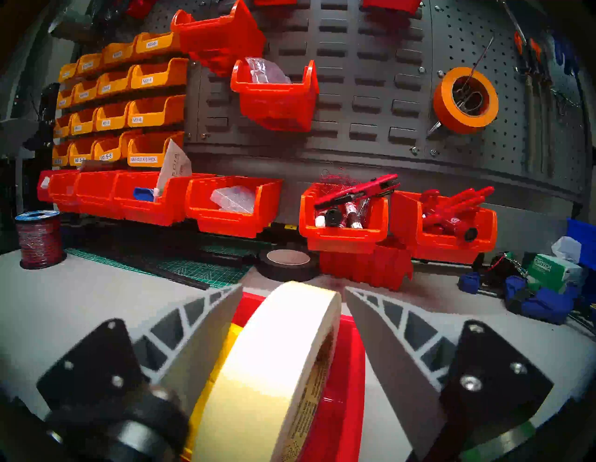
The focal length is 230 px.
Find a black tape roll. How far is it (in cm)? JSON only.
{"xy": [282, 265], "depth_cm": 37.0}
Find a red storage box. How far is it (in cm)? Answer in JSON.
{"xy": [222, 40], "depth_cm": 27.9}
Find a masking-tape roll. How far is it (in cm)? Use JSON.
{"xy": [464, 124], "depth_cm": 32.7}
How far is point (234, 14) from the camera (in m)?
0.26
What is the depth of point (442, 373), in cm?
5.7
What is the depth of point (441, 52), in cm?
35.1
